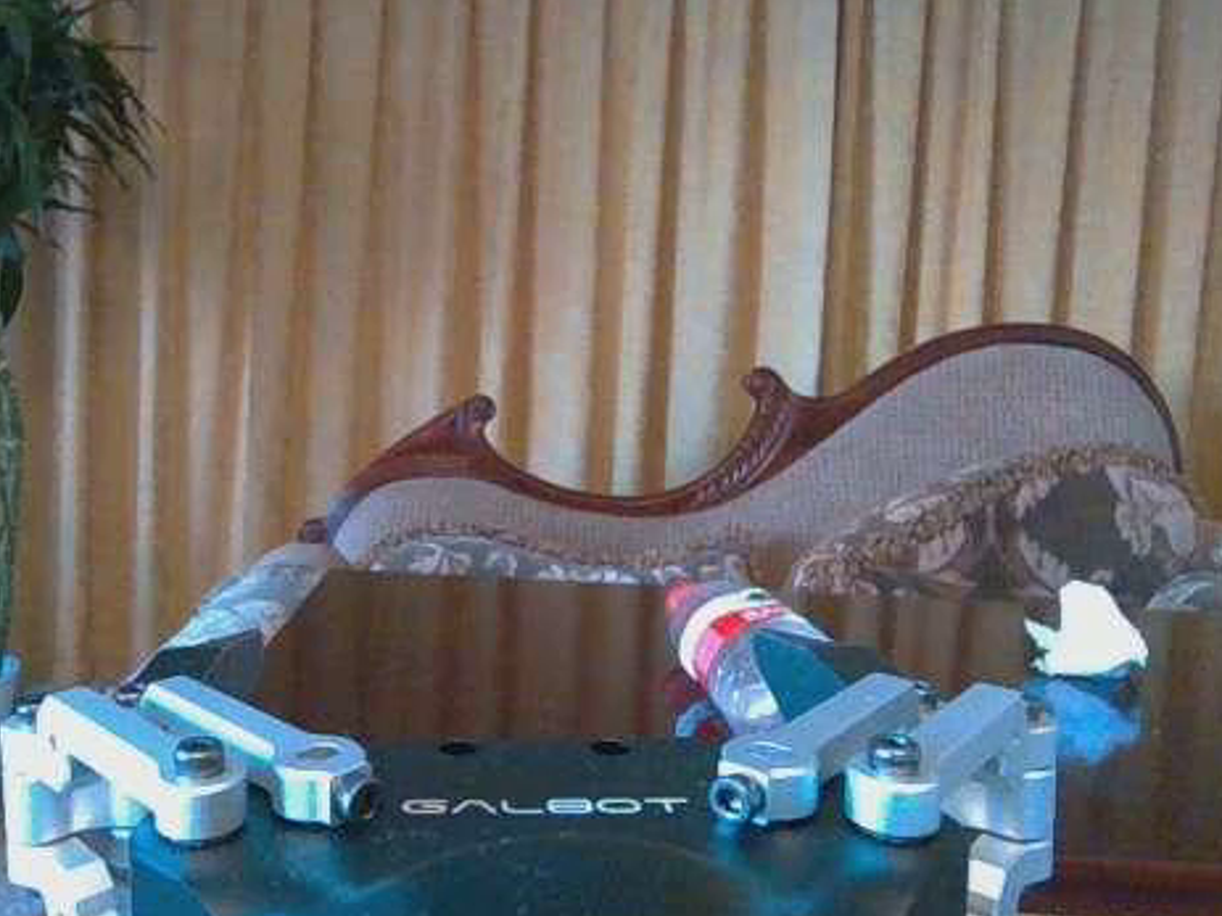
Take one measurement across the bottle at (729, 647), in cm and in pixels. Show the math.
Real size ≈ 6.7 cm
Edge pixels: (702, 685), (767, 595)
Size in pixels = √((767 − 702)² + (685 − 595)²) = 111 px
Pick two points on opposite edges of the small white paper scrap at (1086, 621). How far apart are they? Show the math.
Real size ≈ 5.8 cm
Edge pixels: (1086, 584), (1086, 674)
Size in pixels = 674 − 584 = 90 px
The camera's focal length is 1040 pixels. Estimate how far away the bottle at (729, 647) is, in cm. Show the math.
Distance = focal length × real size / size in pixels = 1040 × 6.7 / 111 = 62.8 cm
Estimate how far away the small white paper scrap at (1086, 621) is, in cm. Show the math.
Distance = focal length × real size / size in pixels = 1040 × 5.8 / 90 = 67.0 cm
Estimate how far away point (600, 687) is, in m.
0.631
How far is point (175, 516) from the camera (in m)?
2.636
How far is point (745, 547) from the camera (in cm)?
187.5
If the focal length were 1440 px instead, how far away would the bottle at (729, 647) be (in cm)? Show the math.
Distance = focal length × real size / size in pixels = 1440 × 6.7 / 111 = 86.9 cm
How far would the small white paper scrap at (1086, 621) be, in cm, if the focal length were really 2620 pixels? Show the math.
Distance = focal length × real size / size in pixels = 2620 × 5.8 / 90 = 168.8 cm
